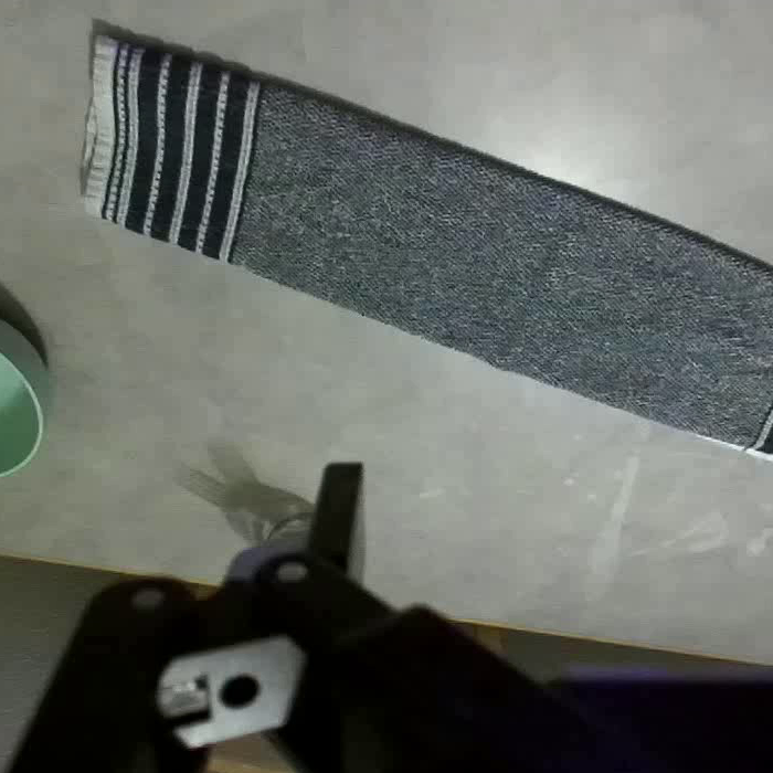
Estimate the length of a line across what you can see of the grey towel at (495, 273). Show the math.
True span ≈ 14.9 cm
Opposite edges: (467, 351), (531, 173)
Apparent span = √((531 − 467)² + (351 − 173)²) = 189 px
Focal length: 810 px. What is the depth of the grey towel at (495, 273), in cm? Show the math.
Depth = focal length × true span ÷ apparent span = 810 × 14.9 ÷ 189 = 63.9 cm
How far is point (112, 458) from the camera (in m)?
0.760
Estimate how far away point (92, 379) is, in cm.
71.1
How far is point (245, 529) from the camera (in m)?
0.805
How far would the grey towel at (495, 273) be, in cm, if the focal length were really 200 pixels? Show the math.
Depth = focal length × true span ÷ apparent span = 200 × 14.9 ÷ 189 = 15.8 cm
